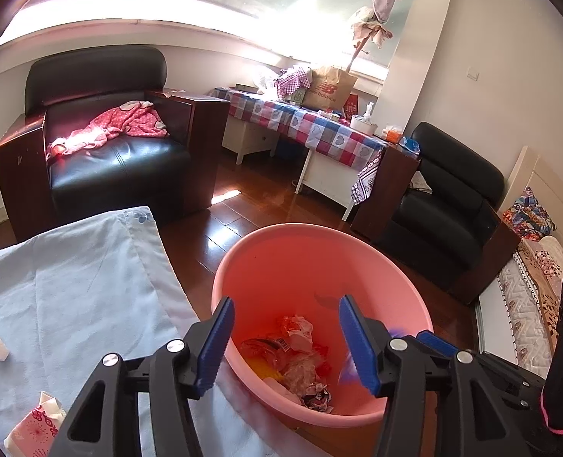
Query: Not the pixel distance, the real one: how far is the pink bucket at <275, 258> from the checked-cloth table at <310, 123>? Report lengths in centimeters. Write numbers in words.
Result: one hundred nineteen centimetres
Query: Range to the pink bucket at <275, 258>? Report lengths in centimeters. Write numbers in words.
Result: twenty-eight centimetres
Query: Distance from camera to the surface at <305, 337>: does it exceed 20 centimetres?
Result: yes
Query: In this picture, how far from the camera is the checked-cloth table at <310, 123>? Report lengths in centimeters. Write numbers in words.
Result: one hundred twenty-six centimetres
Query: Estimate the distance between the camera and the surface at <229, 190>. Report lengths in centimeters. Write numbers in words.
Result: one hundred thirty-five centimetres
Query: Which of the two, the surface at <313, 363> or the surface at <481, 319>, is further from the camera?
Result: the surface at <481, 319>
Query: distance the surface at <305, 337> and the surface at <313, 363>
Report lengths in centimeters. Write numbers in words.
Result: five centimetres
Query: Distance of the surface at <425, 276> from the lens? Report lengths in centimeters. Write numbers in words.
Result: one hundred fifteen centimetres
